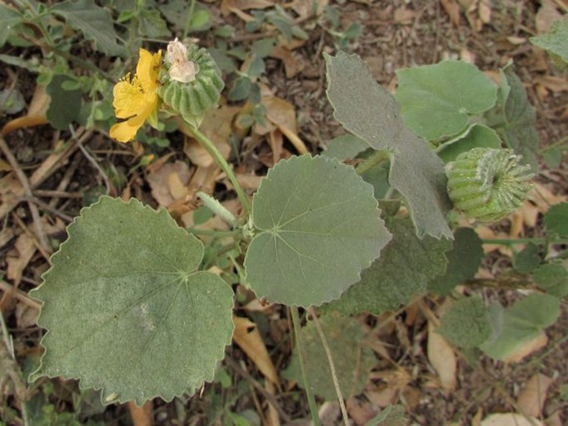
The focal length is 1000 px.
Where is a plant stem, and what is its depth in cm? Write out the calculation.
Pixel: (331, 366)
Endpoints: (311, 307), (348, 425)
Size in pixels = √((348 - 311)² + (425 - 307)²) = 124 px
Physical size ≈ 3.5 cm
Depth = focal length · physical size / size in pixels = 1000 · 3.5 / 124 = 28.2 cm
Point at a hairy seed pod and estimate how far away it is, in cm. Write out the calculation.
Pixel: (190, 82)
Endpoints: (177, 39), (196, 126)
Size in pixels = √((196 - 177)² + (126 - 39)²) = 89 px
Physical size ≈ 2.4 cm
Depth = focal length · physical size / size in pixels = 1000 · 2.4 / 89 = 27.0 cm
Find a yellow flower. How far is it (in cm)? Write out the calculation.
Pixel: (137, 98)
Endpoints: (122, 141), (158, 50)
Size in pixels = √((158 - 122)² + (141 - 50)²) = 98 px
Physical size ≈ 2.7 cm
Depth = focal length · physical size / size in pixels = 1000 · 2.7 / 98 = 27.6 cm
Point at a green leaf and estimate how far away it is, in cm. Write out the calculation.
Pixel: (133, 306)
Endpoints: (83, 210), (177, 395)
Size in pixels = √((177 - 83)² + (395 - 210)²) = 208 px
Physical size ≈ 5.6 cm
Depth = focal length · physical size / size in pixels = 1000 · 5.6 / 208 = 26.9 cm
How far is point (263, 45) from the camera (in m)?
0.37
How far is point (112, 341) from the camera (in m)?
0.26
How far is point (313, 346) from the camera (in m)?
0.35
